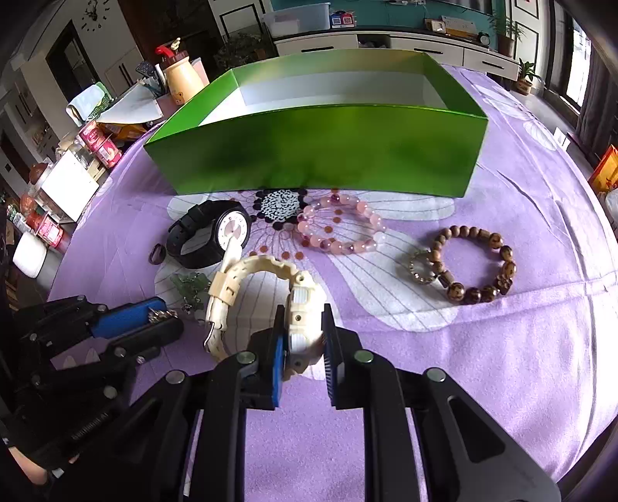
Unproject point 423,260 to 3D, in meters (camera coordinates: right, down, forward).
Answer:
(0.076, 0.006, 0.141)

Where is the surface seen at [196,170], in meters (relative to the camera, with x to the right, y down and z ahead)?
(-0.100, -0.074, 0.193)

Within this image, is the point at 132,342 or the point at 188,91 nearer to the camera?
the point at 132,342

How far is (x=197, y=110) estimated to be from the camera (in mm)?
230

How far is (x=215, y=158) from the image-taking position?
0.177m

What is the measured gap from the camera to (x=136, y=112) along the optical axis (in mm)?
355

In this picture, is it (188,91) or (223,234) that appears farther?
(188,91)

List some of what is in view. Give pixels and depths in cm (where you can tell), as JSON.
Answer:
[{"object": "cream watch", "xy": [269, 297], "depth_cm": 15.0}, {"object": "small sparkly ring", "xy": [420, 267]}, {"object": "cloth", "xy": [502, 327], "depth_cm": 10.4}]

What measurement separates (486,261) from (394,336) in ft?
0.281

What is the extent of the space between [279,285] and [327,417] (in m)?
0.088

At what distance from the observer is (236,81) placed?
286 millimetres

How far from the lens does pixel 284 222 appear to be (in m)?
0.181

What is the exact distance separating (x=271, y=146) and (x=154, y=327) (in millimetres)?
145

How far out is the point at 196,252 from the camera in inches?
5.99

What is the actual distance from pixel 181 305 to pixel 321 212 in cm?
12.9

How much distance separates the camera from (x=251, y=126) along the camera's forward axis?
0.474 feet

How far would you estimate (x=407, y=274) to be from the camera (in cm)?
13.9

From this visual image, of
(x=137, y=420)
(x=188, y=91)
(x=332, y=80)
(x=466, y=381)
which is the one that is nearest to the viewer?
(x=137, y=420)
